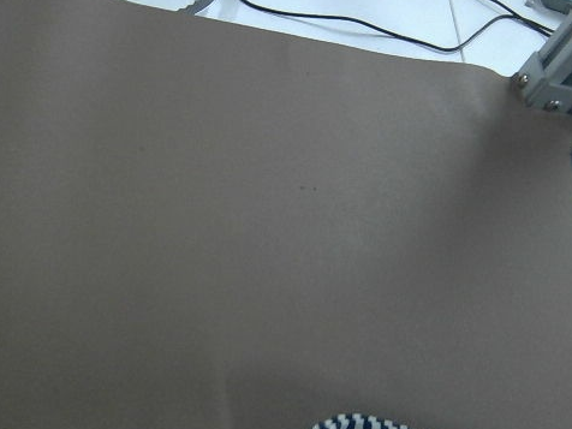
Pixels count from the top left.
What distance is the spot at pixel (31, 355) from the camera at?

9 inches.

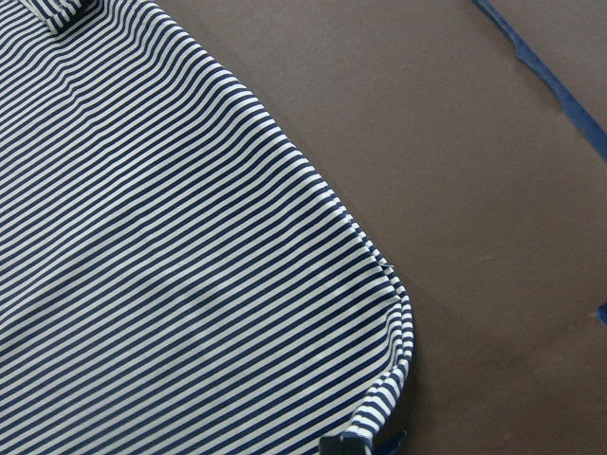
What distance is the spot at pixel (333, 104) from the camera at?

11 inches.

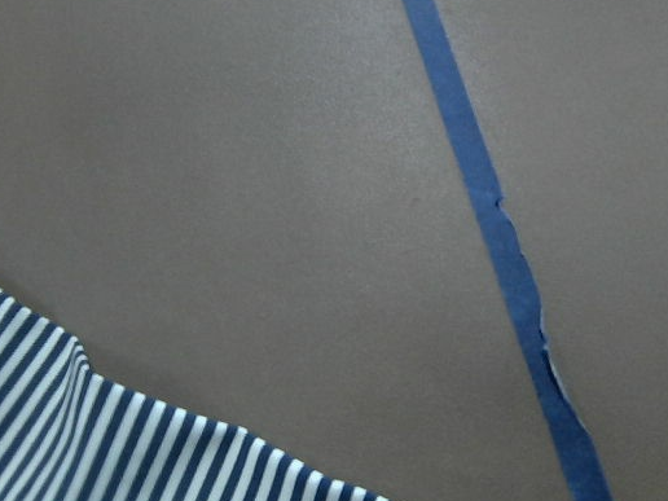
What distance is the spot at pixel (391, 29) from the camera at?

8 inches.

